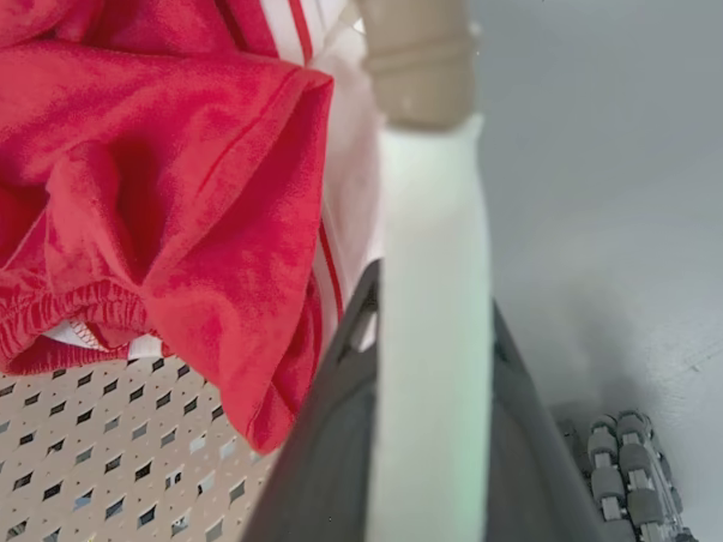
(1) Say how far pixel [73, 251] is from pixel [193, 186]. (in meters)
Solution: approx 0.048 meters
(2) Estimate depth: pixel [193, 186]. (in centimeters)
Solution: Approximately 16.8 centimeters.
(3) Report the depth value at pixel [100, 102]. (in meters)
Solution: Around 0.170 meters.
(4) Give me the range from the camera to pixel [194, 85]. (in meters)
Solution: It's roughly 0.162 meters from the lens.
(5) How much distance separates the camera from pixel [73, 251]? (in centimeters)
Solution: 18.7 centimeters.
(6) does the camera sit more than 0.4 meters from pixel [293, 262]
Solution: nope
